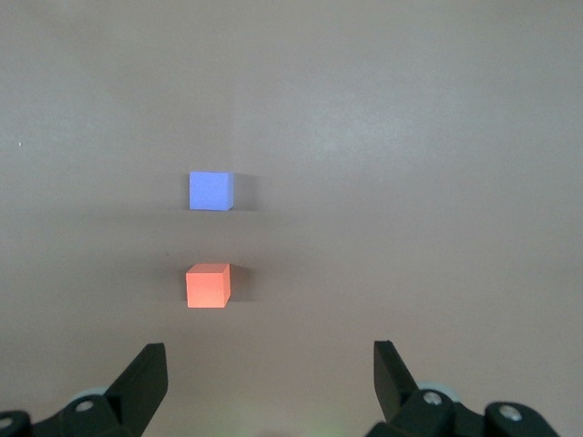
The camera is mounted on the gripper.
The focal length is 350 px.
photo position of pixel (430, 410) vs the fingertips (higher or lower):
Lower.
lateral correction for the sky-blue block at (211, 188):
Left.
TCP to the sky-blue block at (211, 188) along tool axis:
15.9 inches.
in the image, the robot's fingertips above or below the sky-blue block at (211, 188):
Below.
